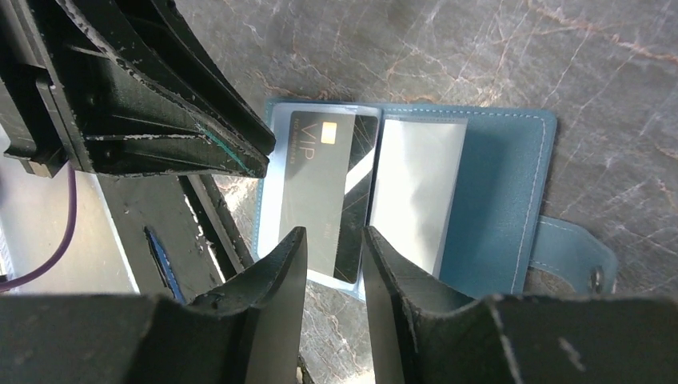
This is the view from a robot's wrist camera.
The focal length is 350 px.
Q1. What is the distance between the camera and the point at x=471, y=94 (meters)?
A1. ~0.152 m

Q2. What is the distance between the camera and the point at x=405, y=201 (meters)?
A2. ~0.160 m

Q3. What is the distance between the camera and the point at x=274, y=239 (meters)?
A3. ~0.207 m

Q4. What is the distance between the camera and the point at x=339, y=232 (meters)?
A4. ~0.180 m

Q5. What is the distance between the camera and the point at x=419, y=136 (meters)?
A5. ~0.156 m

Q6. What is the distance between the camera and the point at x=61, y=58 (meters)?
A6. ~0.122 m

